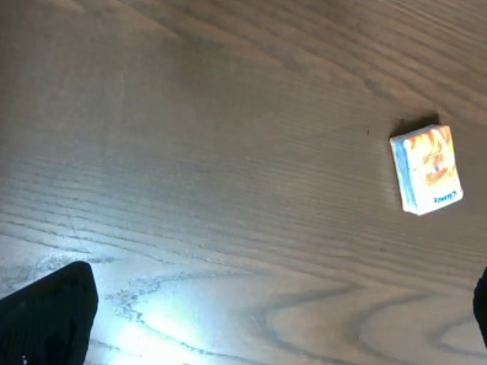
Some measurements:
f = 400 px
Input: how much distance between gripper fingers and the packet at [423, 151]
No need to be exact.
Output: Distance is 12 in.
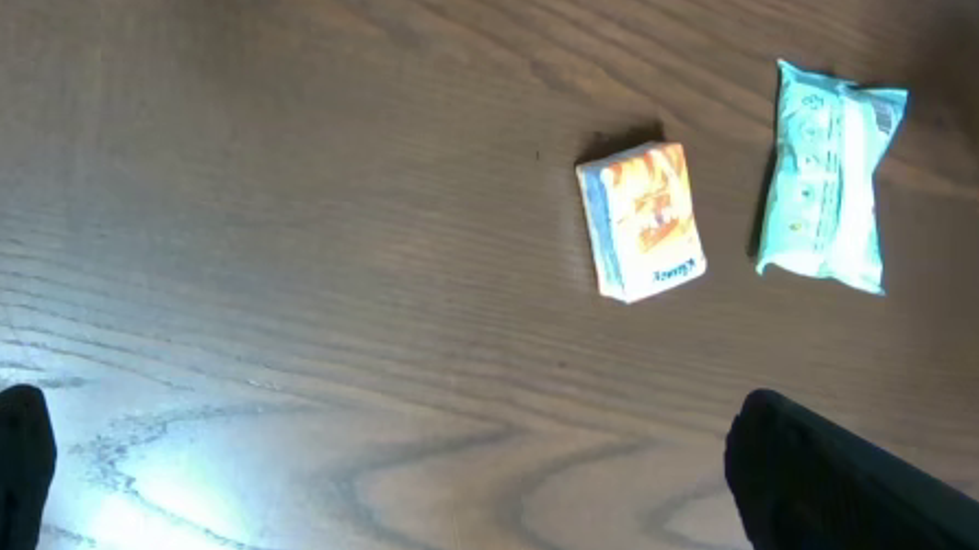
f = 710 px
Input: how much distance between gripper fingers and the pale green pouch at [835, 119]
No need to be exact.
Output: Distance is 17 in.
